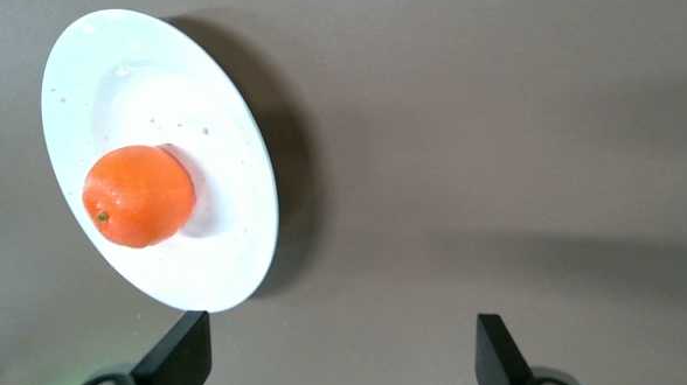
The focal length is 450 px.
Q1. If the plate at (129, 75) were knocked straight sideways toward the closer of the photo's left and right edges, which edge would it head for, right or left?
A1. left

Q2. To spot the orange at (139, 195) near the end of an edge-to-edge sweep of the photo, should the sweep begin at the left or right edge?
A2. right

